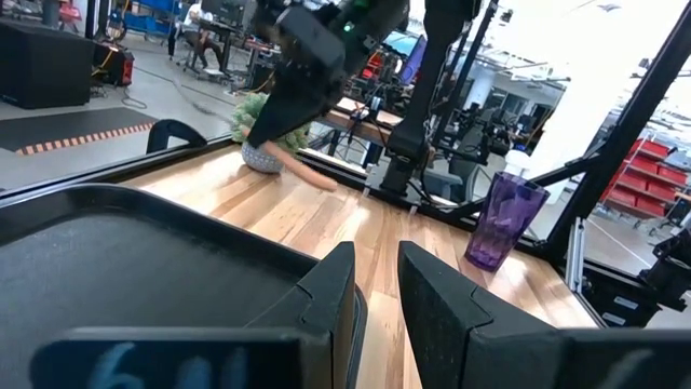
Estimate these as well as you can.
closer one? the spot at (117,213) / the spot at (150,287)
spot at (150,287)

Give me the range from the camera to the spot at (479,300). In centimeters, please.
6.9

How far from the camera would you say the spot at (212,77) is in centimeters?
524.4

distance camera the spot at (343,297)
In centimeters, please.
7.0

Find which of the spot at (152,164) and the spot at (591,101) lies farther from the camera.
spot at (591,101)

